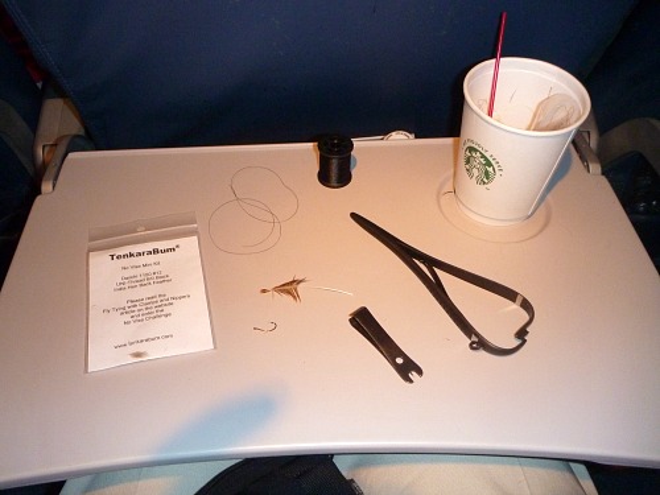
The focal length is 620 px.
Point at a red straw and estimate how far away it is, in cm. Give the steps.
Position in the image: (496, 61)
Edges: (490, 116), (504, 12)
Span in the image = √((504 - 490)² + (116 - 12)²) = 105 px
Real span ≈ 6.5 cm
Distance from the camera = focal length × real span / span in the image = 620 × 6.5 / 105 = 38.4 cm
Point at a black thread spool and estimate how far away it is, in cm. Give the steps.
Position in the image: (334, 161)
Edges: (334, 188), (335, 135)
Span in the image = √((335 - 334)² + (188 - 135)²) = 53 px
Real span ≈ 3.5 cm
Distance from the camera = focal length × real span / span in the image = 620 × 3.5 / 53 = 40.9 cm
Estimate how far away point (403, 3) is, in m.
0.414
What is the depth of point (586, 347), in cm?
34.9
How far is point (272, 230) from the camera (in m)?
0.396
